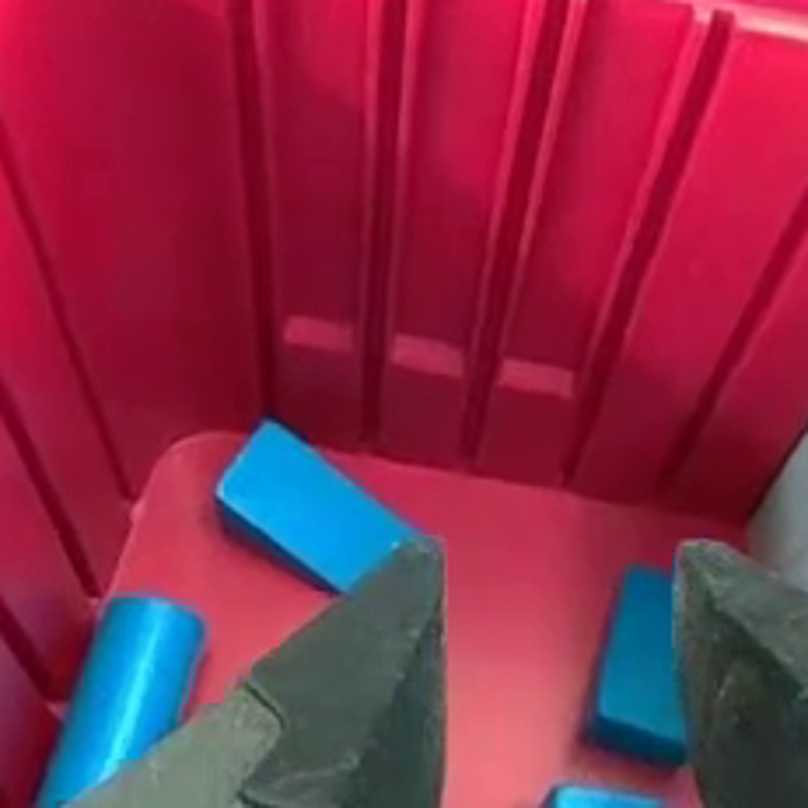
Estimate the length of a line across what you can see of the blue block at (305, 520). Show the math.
Real span ≈ 3.3 cm
Opposite edges: (278, 556), (342, 473)
Span in the image = sqrt((342 - 278)^2 + (556 - 473)^2) = 105 px
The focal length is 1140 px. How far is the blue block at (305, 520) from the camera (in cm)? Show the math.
Distance from the camera = focal length * real span / span in the image = 1140 * 3.3 / 105 = 35.8 cm
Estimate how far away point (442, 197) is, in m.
0.275
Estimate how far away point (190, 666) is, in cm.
31.3
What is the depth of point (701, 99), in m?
0.237
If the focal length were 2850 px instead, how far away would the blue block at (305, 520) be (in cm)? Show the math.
Distance from the camera = focal length * real span / span in the image = 2850 * 3.3 / 105 = 89.6 cm
